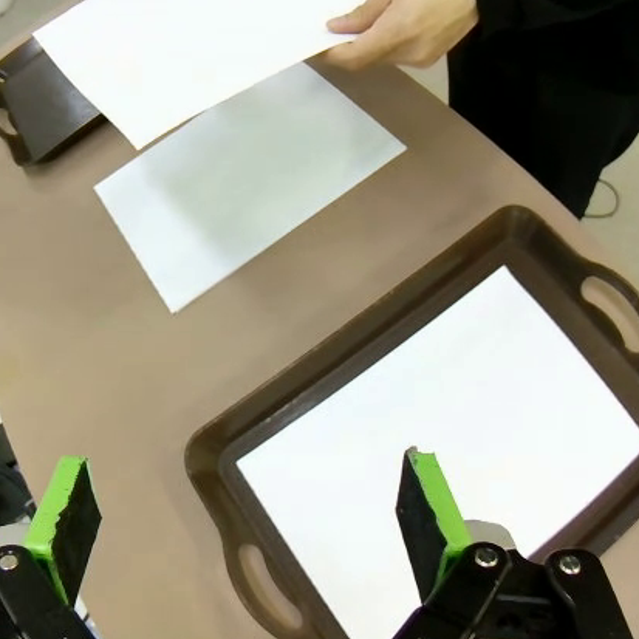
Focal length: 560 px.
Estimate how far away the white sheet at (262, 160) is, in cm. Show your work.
True span ≈ 29.5 cm
Endpoints: (133, 250), (350, 101)
Apparent span = √((350 − 133)² + (250 − 101)²) = 263 px
Depth = focal length × true span ÷ apparent span = 560 × 29.5 ÷ 263 = 62.8 cm
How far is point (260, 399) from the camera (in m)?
0.474
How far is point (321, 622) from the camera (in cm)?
39.7
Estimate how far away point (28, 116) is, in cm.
75.0
